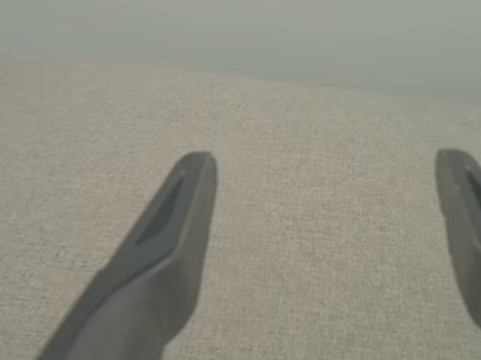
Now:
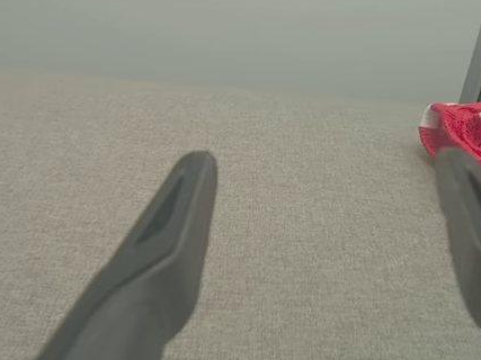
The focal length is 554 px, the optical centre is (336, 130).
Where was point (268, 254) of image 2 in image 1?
[407, 285]
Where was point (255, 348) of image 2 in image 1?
out of view
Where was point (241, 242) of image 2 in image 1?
[377, 269]
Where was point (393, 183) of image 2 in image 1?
out of view
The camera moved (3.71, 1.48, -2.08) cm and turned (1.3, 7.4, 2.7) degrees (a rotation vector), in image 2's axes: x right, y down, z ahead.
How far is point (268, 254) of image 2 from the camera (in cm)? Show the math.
Match in image 1: (407, 285)
Lens distortion: small
With the camera's turn undone = (407, 285) rotated by (-1.3, -7.4, -2.7) degrees = (343, 295)
Shift in x = 343 - 268 = 75 px
Pixels from centre = 343 - 336 = 7 px
Depth = (focal length * move right - pixels from centre * move ahead) / shift = (554 * 3.71 - 7 * (-2.08)) / 75 = (2055.34 - (-14.56)) / 75 = 2069.9 / 75 = 27.6 cm
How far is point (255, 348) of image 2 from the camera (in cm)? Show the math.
Match in image 1: out of view, so can't triangulate
Depth by eye ~ 23.1 cm
